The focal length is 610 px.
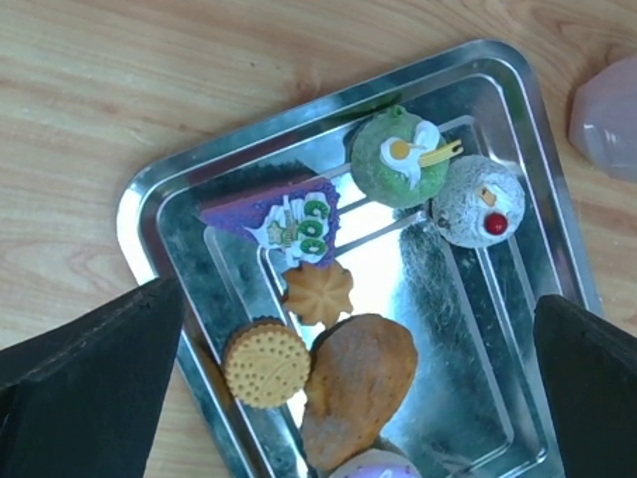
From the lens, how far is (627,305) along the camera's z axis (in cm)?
41.5

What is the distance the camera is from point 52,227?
1.056 feet

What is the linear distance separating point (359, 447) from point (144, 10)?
272mm

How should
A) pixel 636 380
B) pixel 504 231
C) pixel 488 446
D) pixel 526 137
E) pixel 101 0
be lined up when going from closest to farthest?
1. pixel 636 380
2. pixel 101 0
3. pixel 504 231
4. pixel 526 137
5. pixel 488 446

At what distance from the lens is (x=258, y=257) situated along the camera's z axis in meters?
0.347

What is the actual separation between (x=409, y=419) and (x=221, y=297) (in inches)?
5.73

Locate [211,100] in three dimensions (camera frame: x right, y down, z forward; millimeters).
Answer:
(-57, -75, 330)

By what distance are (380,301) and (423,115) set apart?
4.51 inches

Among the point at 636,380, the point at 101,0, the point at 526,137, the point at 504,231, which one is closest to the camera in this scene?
the point at 636,380

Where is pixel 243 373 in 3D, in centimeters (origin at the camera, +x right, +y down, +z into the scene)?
(-4.1, 7.5, 34.6)

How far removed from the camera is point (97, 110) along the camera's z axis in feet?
1.044

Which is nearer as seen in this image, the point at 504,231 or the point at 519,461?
the point at 504,231

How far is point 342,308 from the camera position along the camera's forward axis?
356mm

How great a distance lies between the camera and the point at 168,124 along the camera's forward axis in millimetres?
327

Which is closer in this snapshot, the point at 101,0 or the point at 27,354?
the point at 27,354

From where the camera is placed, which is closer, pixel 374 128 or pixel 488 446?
pixel 374 128

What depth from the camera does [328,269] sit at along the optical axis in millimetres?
349

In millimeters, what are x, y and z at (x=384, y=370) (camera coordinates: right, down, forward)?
(39, 76, 350)

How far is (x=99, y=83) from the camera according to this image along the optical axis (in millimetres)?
316

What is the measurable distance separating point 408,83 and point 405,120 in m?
0.028

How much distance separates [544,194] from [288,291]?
17.2 cm

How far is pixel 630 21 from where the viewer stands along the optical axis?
0.381 m

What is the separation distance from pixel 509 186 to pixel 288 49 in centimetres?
14.6
